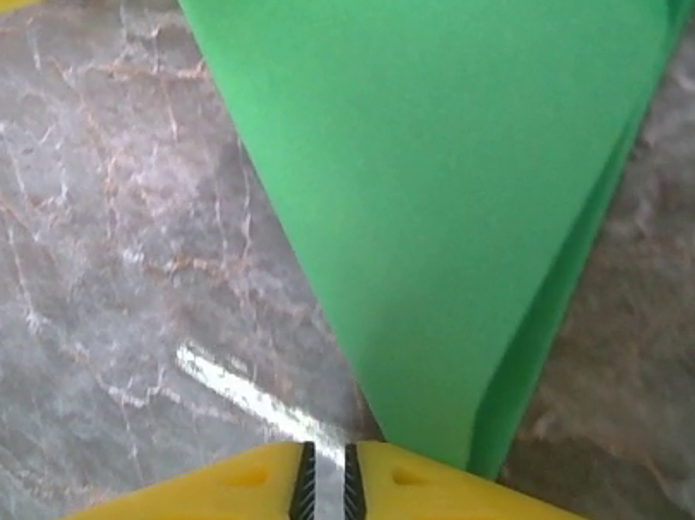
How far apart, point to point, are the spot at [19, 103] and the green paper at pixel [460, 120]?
Approximately 8.3 centimetres.
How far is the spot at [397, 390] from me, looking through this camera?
It's about 9.0 centimetres away.
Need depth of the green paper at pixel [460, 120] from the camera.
Maybe 7.1 centimetres.
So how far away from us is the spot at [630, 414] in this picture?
The spot at [630, 414] sits about 7.4 centimetres away.
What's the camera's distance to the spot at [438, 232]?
The camera is 7.8 centimetres from the spot at [438, 232].
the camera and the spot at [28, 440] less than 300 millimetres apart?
yes
